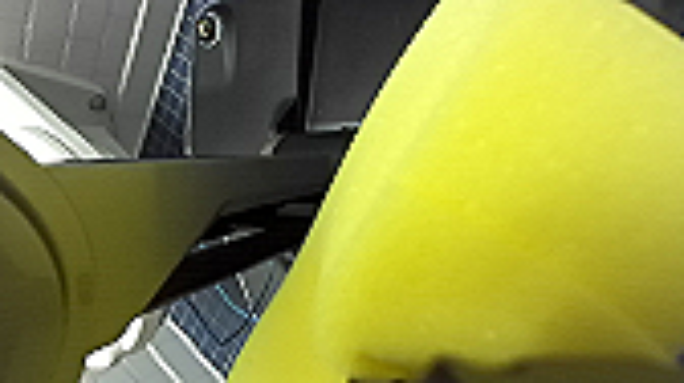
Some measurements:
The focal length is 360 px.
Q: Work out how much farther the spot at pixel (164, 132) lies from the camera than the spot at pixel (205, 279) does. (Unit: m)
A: 0.916 meters.
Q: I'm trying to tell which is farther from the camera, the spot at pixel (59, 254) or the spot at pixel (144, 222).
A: The spot at pixel (144, 222).
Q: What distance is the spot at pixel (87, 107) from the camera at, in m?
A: 0.956 meters.
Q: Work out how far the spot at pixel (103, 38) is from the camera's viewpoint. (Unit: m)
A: 0.940 meters.
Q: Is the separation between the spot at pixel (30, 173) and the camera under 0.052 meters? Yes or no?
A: No.
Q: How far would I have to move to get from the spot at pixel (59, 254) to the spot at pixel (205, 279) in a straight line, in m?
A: 0.091 meters.
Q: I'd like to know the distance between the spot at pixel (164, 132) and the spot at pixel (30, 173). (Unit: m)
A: 1.110 meters.
